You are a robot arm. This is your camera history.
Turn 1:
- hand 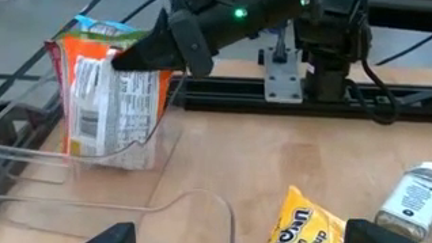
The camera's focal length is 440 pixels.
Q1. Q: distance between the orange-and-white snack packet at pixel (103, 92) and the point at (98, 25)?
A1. 0.114 metres

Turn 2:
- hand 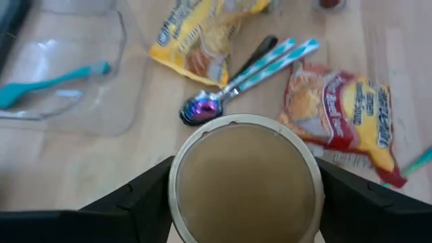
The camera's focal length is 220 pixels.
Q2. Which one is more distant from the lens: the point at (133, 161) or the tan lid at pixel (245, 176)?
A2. the point at (133, 161)

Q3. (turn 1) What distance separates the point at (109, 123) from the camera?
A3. 0.453 metres

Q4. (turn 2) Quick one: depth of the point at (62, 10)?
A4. 0.367 metres

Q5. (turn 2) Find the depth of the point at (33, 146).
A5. 0.294 metres

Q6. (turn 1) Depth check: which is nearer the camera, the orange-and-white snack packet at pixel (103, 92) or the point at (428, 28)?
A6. the orange-and-white snack packet at pixel (103, 92)

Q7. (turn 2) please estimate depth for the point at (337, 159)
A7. 0.202 metres

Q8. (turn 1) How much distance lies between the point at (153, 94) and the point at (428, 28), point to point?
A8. 0.609 metres

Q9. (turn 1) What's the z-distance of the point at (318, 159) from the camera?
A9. 0.523 metres

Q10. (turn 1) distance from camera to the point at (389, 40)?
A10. 0.836 metres

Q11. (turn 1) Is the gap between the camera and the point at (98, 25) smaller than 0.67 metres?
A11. yes

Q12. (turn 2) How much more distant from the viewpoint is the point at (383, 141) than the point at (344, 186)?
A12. 0.105 metres

